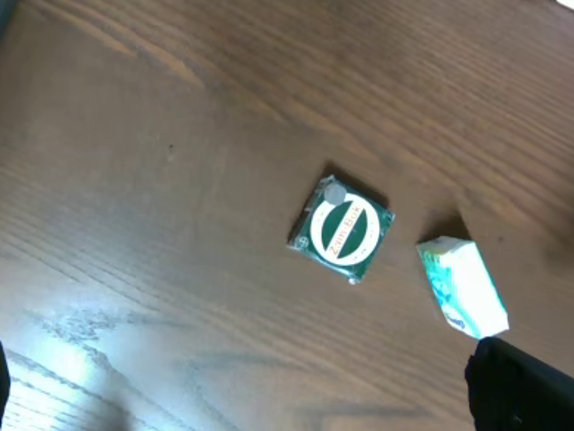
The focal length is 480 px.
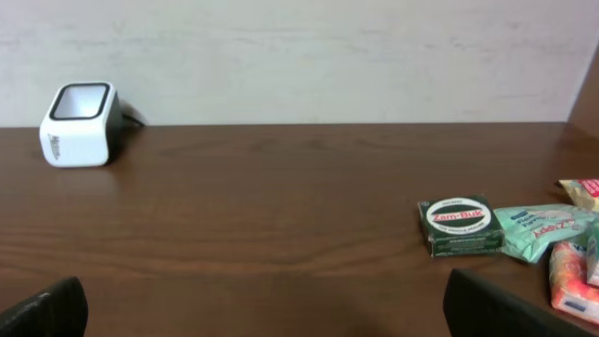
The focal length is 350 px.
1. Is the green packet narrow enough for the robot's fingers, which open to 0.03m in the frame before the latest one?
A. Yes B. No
B
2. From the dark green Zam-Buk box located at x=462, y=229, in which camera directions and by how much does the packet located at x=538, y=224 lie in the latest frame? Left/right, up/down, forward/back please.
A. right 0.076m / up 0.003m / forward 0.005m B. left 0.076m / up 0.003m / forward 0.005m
A
